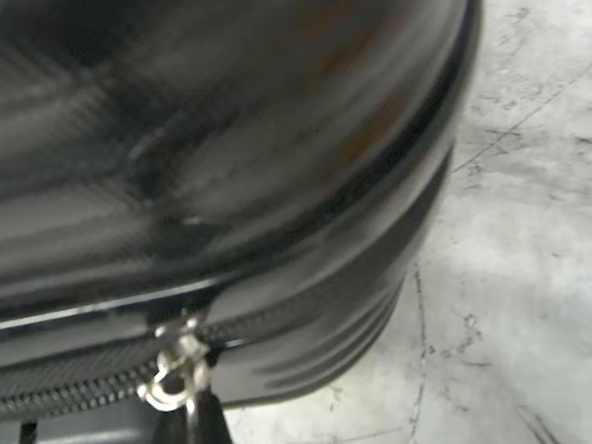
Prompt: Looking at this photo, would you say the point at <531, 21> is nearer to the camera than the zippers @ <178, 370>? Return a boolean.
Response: false

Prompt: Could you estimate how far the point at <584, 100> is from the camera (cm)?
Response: approximately 22.9 cm

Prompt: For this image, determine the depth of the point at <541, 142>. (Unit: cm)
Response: approximately 22.3 cm

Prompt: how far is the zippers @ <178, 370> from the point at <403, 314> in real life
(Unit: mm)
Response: approximately 122 mm

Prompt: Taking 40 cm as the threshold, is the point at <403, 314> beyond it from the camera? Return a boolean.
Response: false

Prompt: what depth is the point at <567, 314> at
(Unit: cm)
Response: approximately 19.3 cm

